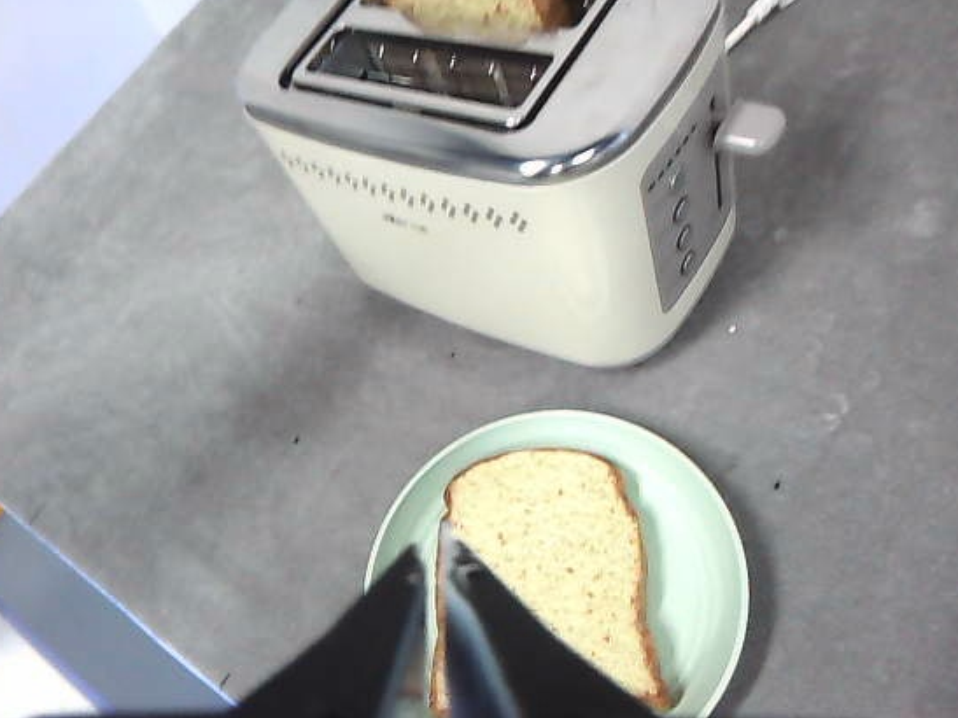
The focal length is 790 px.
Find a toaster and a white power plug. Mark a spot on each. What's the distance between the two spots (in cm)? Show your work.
Toaster: pixel (531, 190), depth ≈ 34.8 cm
White power plug: pixel (745, 27), depth ≈ 57.9 cm
Difference across the image ≈ 25.9 cm
Depth difference = 57.9 − 34.8 = 23.1 cm
Distance = √(difference across the image² + depth difference²) = √(25.9² + 23.1²) = 34.7 cm
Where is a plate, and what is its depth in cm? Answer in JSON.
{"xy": [697, 596], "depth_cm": 40.1}
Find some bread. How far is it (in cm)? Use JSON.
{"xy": [547, 513], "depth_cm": 43.1}
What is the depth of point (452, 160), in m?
0.36
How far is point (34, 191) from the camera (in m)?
0.82
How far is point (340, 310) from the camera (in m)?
0.59
